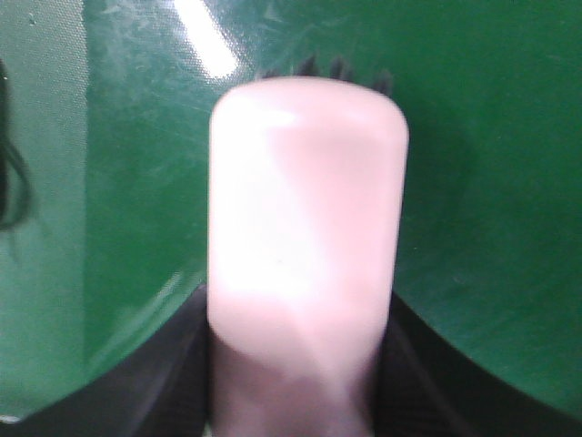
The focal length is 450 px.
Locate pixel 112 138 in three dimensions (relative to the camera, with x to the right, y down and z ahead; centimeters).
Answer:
(-8.4, -3.1, 21.2)

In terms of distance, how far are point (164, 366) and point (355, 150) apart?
0.056 m

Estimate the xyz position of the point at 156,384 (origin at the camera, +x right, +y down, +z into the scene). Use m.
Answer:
(-0.022, 0.030, 0.075)

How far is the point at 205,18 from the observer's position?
19.0 centimetres

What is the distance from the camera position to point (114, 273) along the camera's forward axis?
0.236m

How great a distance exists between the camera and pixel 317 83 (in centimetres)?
10.0

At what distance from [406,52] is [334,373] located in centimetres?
13.5

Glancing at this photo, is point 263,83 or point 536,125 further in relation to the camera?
point 536,125

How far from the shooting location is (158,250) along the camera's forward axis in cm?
22.9

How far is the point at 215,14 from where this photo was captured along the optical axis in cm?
18.9

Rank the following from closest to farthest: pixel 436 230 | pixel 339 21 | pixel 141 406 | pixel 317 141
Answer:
1. pixel 141 406
2. pixel 317 141
3. pixel 339 21
4. pixel 436 230

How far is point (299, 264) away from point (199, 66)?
12.9 cm

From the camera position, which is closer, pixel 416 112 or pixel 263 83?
pixel 263 83

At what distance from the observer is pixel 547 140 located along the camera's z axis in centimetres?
18.9

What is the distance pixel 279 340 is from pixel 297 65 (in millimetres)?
127

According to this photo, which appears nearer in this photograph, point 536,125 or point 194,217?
point 536,125

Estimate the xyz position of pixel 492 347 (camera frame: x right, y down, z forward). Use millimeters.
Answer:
(99, 70, 223)

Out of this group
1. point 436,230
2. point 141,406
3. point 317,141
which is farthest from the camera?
point 436,230

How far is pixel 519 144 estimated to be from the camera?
191 millimetres

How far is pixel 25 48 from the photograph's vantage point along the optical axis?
204 millimetres

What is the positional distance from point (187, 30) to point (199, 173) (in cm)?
6.3

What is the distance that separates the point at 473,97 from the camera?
7.37 inches
